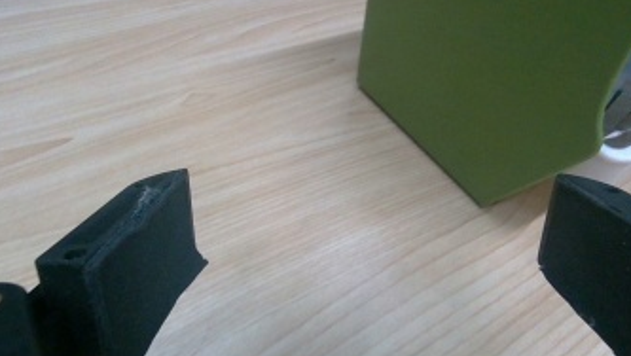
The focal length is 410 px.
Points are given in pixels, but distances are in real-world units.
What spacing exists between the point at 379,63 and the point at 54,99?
196mm

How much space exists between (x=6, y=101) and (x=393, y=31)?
0.752 ft

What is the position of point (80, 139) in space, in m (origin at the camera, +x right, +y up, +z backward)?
(-0.129, 0.021, -0.228)

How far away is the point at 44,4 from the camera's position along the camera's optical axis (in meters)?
0.33

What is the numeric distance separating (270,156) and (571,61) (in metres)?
0.15

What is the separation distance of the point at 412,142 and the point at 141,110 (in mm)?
161

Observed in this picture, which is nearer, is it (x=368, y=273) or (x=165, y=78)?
(x=368, y=273)

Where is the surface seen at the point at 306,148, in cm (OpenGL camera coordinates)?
(-0.5, 1.7, -23.2)

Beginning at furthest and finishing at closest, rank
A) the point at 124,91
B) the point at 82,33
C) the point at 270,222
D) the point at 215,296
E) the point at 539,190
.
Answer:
the point at 82,33 → the point at 124,91 → the point at 539,190 → the point at 270,222 → the point at 215,296

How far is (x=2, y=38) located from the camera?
290 millimetres

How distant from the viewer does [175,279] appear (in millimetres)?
87

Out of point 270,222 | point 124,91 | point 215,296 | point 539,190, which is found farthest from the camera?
point 124,91

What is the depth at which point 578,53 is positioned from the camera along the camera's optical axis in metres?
0.14

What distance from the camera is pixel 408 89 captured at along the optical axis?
0.739ft

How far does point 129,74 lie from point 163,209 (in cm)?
22.2

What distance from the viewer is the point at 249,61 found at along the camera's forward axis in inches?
11.29

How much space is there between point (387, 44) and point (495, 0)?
7.5 cm

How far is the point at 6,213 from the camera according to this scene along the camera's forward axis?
0.637 ft

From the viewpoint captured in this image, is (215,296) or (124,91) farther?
(124,91)

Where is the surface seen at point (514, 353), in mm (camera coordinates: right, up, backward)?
(79, -70, -160)

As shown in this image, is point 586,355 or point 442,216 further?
point 442,216

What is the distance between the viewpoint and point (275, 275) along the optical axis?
17.9cm

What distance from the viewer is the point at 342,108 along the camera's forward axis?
257mm
